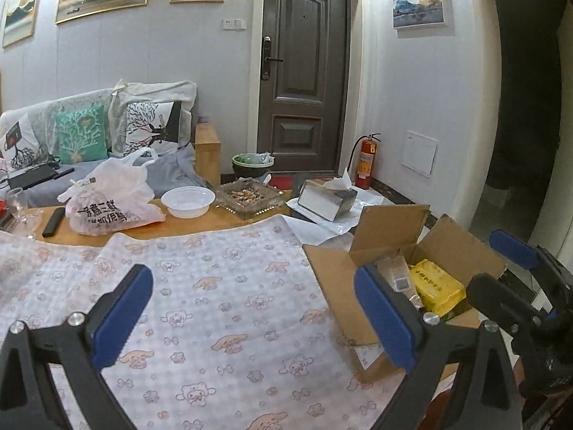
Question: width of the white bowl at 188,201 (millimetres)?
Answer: 133mm

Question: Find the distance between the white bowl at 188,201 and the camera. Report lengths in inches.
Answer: 25.0in

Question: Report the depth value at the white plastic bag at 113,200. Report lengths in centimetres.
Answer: 46.1cm

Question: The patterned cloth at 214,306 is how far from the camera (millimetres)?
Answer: 366mm

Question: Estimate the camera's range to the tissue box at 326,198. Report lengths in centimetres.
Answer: 54.4cm

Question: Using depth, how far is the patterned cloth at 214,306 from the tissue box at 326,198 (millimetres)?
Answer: 333mm

